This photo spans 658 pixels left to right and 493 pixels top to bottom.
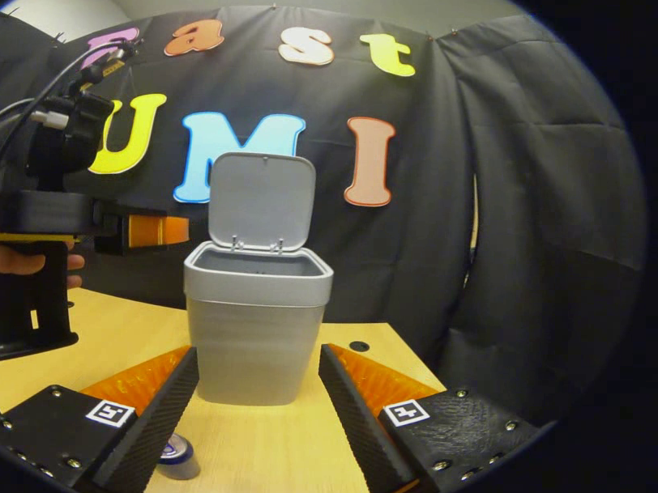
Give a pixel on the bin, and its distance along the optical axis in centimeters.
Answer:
(258, 337), 29.9 centimeters

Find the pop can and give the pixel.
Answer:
(178, 456)

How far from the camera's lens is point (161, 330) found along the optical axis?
1.642ft

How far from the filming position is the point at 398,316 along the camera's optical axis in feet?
2.815

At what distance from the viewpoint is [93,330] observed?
38.5cm

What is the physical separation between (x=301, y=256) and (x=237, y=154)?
0.830ft

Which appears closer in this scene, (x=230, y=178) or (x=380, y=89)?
(x=230, y=178)

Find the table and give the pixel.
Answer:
[265,459]

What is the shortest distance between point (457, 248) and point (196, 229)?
0.826 meters

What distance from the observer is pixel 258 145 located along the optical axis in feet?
2.057

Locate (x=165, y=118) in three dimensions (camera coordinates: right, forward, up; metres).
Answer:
(-0.450, 0.556, 0.435)

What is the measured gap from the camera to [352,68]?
0.675 meters

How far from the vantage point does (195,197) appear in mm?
610

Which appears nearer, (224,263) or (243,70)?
(224,263)

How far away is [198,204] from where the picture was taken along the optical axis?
2.048 feet

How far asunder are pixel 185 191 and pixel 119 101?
0.466 m

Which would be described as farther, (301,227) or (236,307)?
(301,227)

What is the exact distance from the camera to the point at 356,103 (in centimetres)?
69.1

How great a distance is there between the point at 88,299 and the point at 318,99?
1.014m

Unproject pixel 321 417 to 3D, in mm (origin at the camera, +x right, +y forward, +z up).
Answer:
(11, 342, -319)
